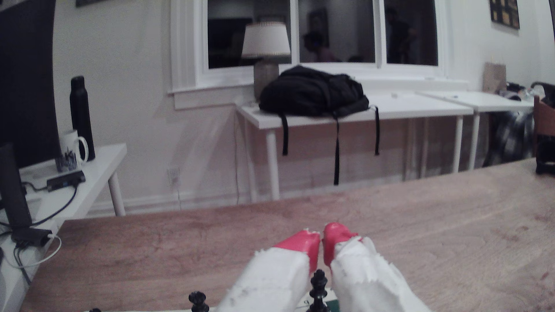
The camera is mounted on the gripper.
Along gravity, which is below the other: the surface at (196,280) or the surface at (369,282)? The surface at (196,280).
